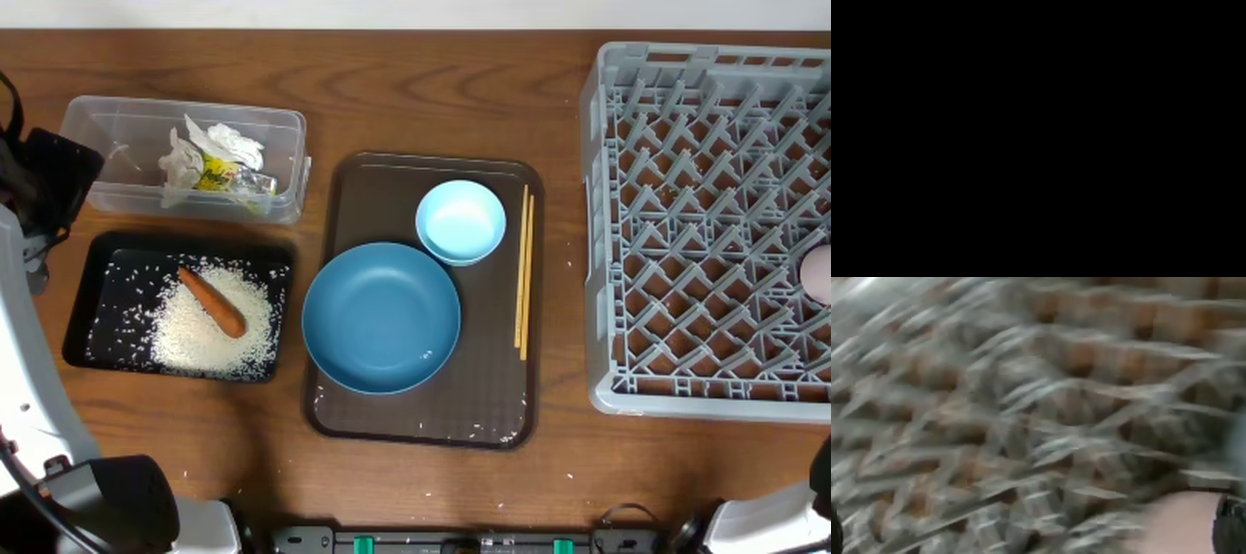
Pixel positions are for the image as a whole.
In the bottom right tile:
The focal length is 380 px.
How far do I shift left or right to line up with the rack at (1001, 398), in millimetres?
left 17

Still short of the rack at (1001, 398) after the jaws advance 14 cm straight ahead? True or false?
True.

